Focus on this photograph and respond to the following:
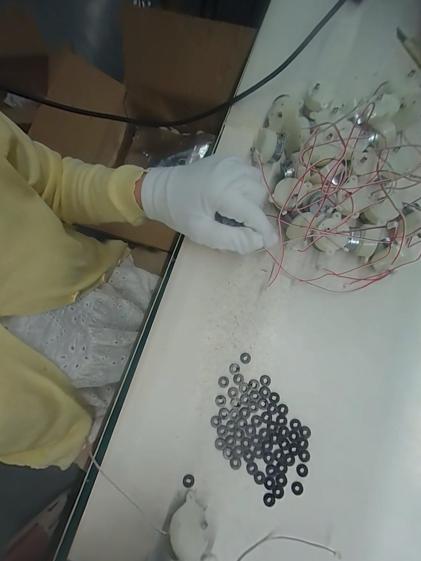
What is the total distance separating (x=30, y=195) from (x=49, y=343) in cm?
15.2

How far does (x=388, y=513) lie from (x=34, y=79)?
1.645 m

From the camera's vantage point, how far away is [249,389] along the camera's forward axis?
0.733 feet

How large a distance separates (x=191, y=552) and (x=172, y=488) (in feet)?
0.144

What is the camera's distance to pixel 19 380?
197 millimetres

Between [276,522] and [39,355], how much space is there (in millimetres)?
269

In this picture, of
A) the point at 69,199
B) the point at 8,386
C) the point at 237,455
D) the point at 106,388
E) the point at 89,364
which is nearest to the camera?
the point at 8,386

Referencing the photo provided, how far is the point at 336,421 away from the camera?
0.718ft

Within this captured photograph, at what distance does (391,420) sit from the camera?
0.219 meters

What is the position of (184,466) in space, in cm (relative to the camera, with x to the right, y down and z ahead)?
(-2.5, 17.8, 21.2)

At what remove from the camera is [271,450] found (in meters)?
0.214

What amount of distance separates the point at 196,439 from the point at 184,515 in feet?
0.175

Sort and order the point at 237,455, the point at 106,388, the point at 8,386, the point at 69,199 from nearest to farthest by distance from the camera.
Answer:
the point at 8,386 < the point at 237,455 < the point at 69,199 < the point at 106,388

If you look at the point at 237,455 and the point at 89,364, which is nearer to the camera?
the point at 237,455

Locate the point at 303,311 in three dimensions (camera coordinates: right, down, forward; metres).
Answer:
(0.099, 0.033, 0.237)

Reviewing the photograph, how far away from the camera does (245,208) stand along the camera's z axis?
0.203m

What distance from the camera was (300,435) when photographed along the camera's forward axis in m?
0.216

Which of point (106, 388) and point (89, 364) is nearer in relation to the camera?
point (89, 364)

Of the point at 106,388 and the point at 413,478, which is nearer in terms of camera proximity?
the point at 413,478

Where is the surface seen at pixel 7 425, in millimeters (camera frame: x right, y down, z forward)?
(-177, 126, 193)

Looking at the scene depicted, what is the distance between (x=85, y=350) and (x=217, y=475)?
0.194m

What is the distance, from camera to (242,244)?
0.685ft

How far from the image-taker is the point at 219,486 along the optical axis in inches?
8.29
